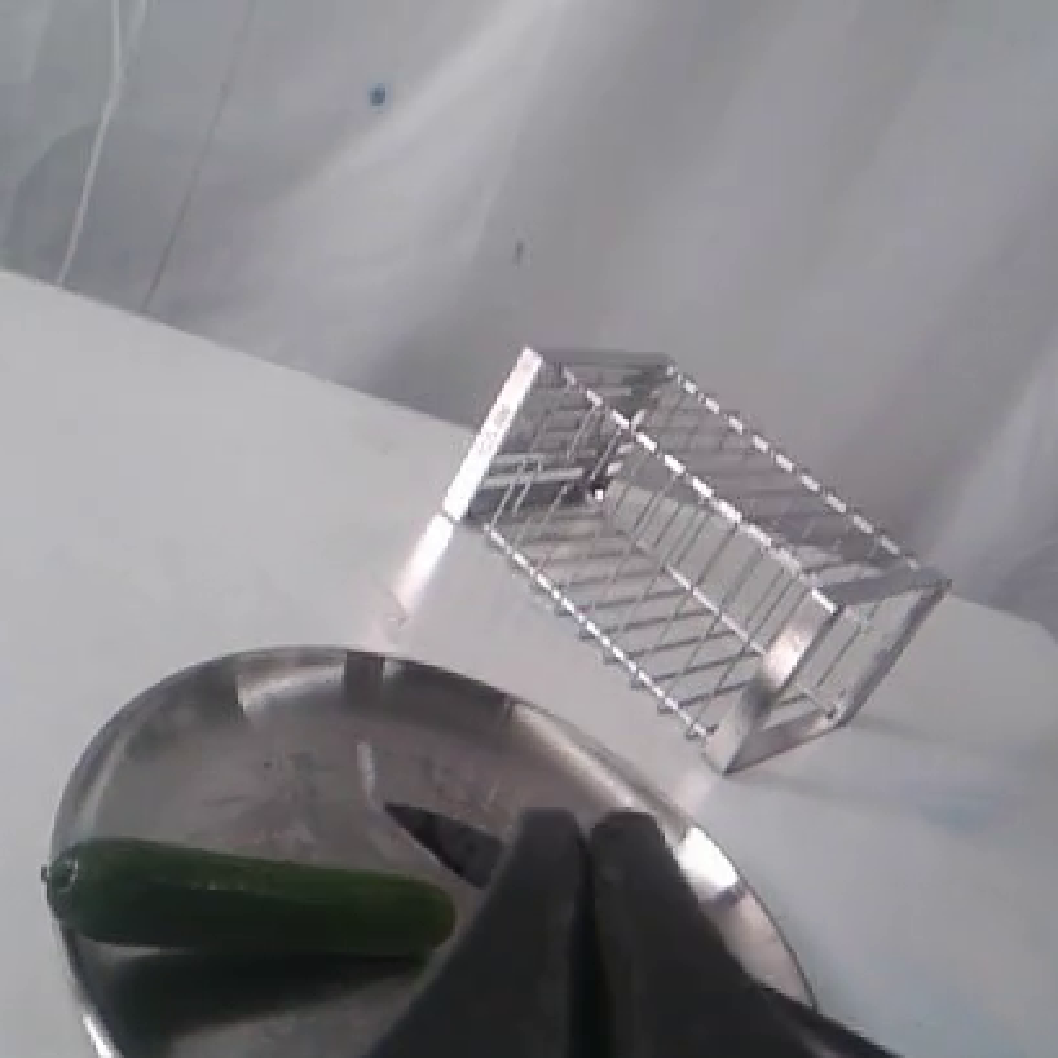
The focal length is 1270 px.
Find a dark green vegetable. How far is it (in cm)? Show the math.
Position in the image: (117, 891)
Edges: (242, 950), (252, 860)
Apparent size = sqrt((252 - 242)^2 + (950 - 860)^2) = 91 px
Physical size: about 2.4 cm
Depth = focal length * physical size / apparent size = 1270 * 2.4 / 91 = 33.5 cm
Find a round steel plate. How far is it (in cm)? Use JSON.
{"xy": [267, 751], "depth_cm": 41.9}
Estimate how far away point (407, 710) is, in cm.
46.9
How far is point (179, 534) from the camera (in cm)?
51.8
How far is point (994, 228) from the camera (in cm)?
86.1
